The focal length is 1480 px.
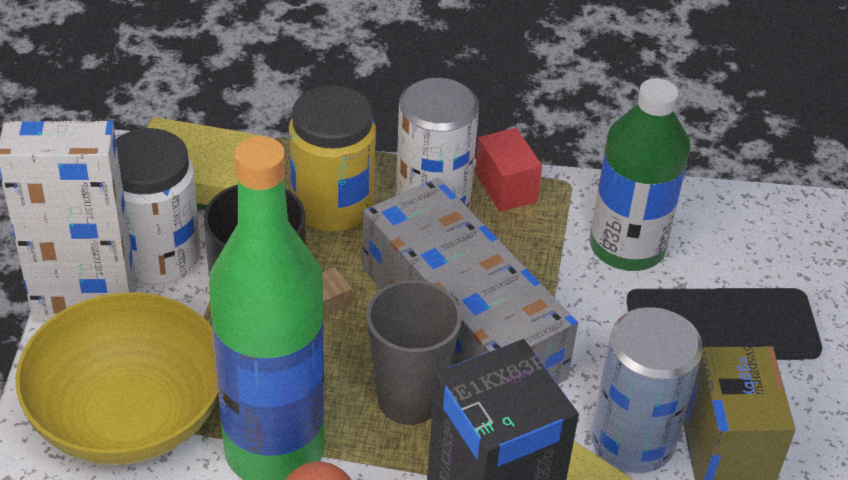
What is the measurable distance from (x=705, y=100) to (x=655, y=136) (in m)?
1.673

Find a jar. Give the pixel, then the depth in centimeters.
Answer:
[332, 156], 121.2 centimeters

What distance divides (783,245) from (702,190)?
0.299 ft

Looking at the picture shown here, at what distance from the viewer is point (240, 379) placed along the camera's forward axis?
1010mm

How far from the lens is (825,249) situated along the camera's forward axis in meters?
1.294

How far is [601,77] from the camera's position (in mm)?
2834

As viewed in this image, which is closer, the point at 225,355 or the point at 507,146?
the point at 225,355

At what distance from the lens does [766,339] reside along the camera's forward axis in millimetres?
1207

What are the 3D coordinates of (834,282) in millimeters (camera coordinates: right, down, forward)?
(351, 36, 1267)

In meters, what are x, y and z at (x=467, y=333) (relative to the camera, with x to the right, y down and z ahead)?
(0.033, 0.071, 1.126)

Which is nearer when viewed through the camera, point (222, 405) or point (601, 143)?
point (222, 405)

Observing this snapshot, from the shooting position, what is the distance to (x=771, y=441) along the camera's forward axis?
105.7 centimetres

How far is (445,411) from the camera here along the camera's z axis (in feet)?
3.065

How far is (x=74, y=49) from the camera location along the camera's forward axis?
282.5 centimetres

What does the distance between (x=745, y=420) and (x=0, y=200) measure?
1.774m

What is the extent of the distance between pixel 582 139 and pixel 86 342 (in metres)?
1.668

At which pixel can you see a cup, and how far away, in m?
(412, 327), 1.137 m

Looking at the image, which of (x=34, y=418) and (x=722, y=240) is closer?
(x=34, y=418)

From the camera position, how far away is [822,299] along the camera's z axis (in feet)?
4.108
